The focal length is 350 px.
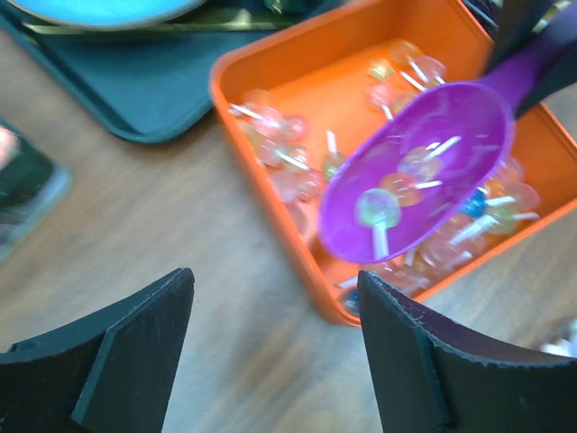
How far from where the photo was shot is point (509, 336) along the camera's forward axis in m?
0.238

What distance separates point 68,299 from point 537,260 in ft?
1.072

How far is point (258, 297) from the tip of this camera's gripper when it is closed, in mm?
92

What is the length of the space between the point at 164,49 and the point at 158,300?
245mm

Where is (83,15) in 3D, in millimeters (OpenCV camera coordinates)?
(-159, -153, 262)

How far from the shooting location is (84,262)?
0.766 ft

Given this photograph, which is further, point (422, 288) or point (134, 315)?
point (422, 288)

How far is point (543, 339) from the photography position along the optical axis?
0.239 m

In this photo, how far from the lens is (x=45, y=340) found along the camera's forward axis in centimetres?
7.5

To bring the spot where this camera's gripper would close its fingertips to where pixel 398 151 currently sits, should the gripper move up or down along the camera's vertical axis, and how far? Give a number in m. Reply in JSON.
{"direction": "up", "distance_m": 0.063}

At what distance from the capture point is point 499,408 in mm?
54

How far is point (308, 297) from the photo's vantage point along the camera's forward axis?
23.6 cm

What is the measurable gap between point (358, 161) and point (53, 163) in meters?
0.198

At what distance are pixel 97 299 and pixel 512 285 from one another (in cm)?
28.5

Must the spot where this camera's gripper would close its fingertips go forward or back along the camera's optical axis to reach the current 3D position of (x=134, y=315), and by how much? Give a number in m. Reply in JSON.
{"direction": "back", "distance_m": 0.055}

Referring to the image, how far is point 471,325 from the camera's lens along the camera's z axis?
0.782 feet

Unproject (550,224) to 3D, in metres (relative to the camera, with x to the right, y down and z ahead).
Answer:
(0.193, 0.004, 0.262)

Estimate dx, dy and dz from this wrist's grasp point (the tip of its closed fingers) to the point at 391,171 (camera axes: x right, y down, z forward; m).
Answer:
(0.063, -0.051, 0.050)

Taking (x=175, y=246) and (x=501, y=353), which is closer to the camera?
(x=501, y=353)

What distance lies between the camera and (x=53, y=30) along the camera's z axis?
27.1 cm

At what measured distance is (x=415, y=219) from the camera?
7.42 inches

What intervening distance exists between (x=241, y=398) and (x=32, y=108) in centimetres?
25.8

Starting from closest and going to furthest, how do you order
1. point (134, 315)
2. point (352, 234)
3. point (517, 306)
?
point (134, 315), point (352, 234), point (517, 306)

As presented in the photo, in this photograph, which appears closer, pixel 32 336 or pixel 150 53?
pixel 32 336

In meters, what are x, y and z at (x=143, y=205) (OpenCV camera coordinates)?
(-0.106, -0.010, 0.246)

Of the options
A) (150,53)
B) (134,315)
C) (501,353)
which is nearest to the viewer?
(501,353)
